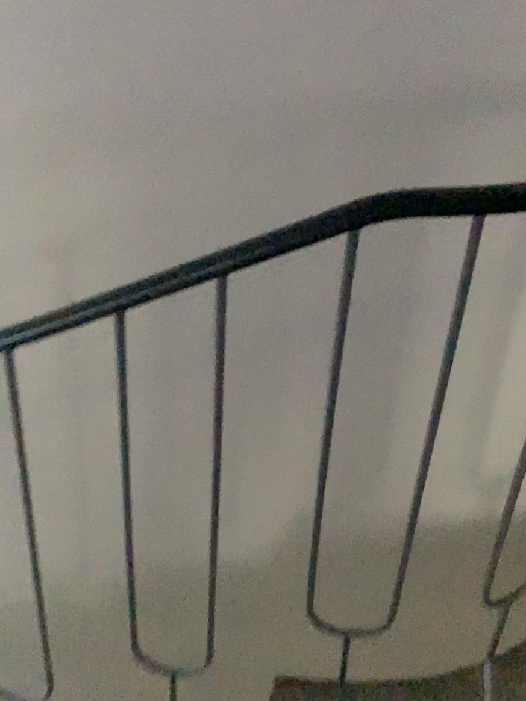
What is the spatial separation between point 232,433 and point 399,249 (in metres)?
0.52

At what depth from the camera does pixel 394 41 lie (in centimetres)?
146

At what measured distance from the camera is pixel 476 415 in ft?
6.20

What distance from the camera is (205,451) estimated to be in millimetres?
1956

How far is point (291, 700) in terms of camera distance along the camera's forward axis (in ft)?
5.26

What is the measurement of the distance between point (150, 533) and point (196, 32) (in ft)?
3.60

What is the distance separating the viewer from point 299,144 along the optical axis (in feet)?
5.12

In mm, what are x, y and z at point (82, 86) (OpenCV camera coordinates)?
(-277, -408, 1505)

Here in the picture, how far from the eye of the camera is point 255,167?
158 cm

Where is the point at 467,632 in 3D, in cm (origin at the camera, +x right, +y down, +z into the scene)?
(48, 67, 226)

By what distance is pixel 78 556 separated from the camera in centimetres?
215

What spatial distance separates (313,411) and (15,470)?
572 millimetres

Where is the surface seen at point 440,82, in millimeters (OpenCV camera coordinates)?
(274, -416, 1496)

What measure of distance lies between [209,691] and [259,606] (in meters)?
0.35

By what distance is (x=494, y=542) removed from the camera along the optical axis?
1573mm

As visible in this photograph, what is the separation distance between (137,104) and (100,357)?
1.68ft

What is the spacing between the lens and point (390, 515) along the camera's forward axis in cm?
204
